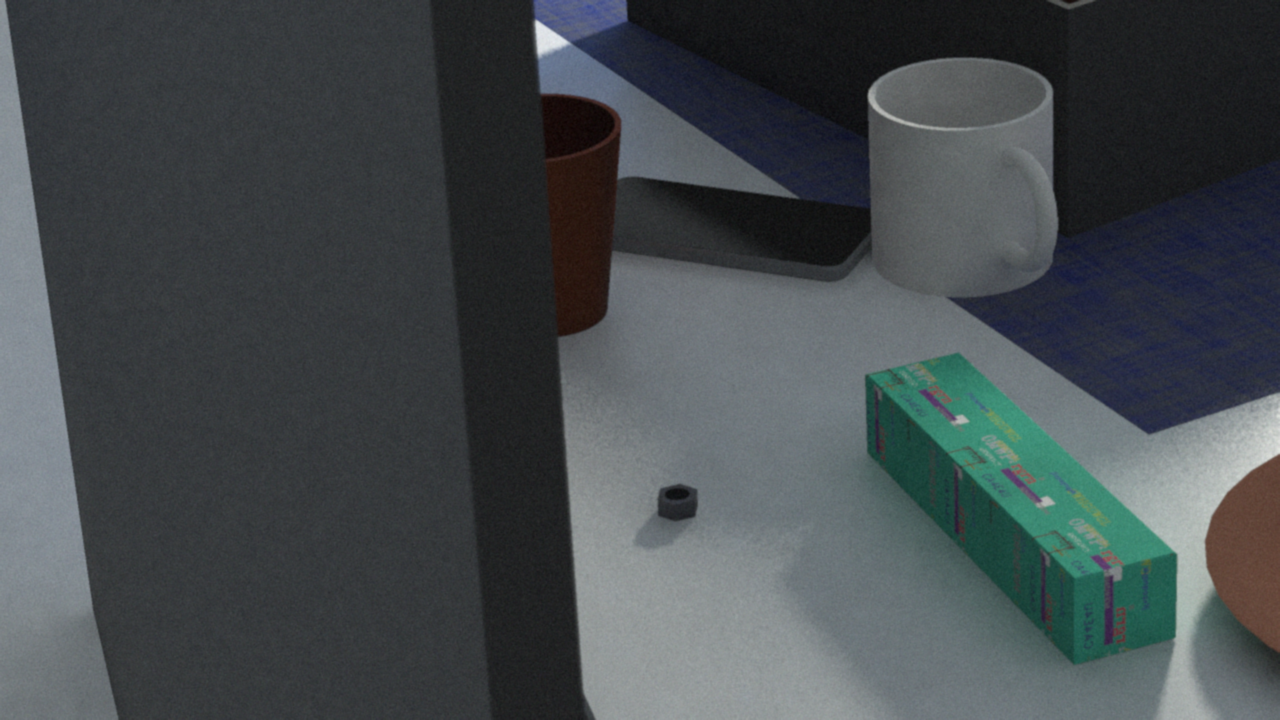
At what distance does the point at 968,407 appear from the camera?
1520mm

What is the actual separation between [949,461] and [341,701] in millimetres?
489

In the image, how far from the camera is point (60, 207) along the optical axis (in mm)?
2271

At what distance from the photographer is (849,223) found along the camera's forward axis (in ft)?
5.779

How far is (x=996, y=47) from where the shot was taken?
5.754ft

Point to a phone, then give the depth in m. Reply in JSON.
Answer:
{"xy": [740, 229], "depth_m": 1.762}

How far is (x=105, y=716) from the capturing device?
268.7 cm

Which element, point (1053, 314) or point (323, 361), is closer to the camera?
point (323, 361)

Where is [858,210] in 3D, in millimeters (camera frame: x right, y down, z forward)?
(108, -74, 1774)

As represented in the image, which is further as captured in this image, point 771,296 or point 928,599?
point 771,296

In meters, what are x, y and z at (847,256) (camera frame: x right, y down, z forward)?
(0.100, -0.050, 1.729)

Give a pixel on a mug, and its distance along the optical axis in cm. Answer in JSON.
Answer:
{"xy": [962, 179], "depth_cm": 167.3}

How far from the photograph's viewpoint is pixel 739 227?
1.764m

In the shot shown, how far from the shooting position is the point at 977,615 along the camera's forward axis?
56.96 inches

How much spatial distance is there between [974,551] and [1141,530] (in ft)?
0.278

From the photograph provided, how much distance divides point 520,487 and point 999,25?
41.51 inches

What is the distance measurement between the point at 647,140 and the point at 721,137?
0.128 feet

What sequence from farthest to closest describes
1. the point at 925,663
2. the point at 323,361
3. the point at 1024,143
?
the point at 1024,143, the point at 925,663, the point at 323,361

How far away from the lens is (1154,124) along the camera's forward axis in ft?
5.772
